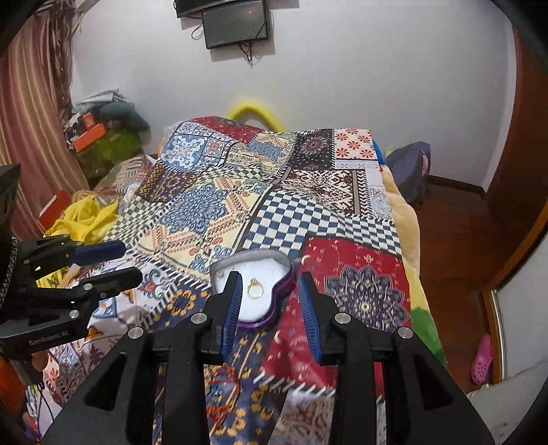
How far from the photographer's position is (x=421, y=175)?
101.2 cm

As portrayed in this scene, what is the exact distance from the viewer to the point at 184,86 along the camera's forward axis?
1174 mm

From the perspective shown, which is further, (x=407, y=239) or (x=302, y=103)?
(x=302, y=103)

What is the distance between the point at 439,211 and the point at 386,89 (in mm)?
892

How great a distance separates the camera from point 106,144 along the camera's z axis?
1.160 metres

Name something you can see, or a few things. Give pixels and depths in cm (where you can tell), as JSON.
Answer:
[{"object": "patchwork bedspread", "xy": [274, 212], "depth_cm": 34.4}, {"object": "monitor", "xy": [236, 22]}, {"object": "heart-shaped purple box", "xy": [279, 290], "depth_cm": 22.4}, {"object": "gold ring", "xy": [254, 289]}, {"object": "red bangle", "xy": [222, 393]}]

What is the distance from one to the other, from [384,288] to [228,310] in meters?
0.222

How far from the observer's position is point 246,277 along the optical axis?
25.2cm

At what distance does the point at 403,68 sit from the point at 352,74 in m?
0.352

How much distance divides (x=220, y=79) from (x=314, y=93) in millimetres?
619

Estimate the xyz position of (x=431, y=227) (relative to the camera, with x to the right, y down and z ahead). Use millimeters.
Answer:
(1029, 3, 1035)

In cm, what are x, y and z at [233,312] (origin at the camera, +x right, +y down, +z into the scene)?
(-1.4, 3.7, 8.5)

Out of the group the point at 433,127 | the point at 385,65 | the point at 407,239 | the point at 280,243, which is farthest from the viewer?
the point at 433,127

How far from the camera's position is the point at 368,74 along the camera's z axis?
0.918 m

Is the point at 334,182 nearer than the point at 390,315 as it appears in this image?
No

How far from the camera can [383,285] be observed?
0.755 feet

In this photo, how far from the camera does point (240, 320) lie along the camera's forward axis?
19.6cm

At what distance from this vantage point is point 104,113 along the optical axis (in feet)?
3.457
